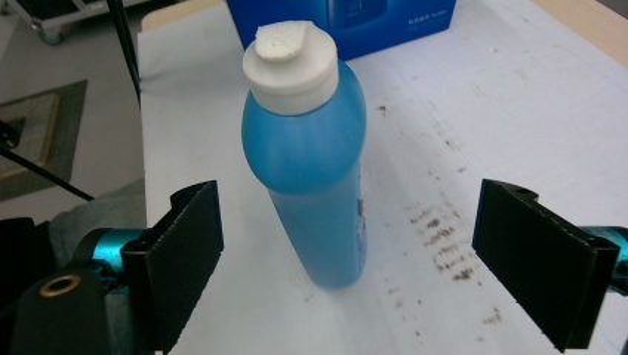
Input: Can you estimate how wide the white flip cap actually is? In m, please.
Output: It's about 0.030 m across.
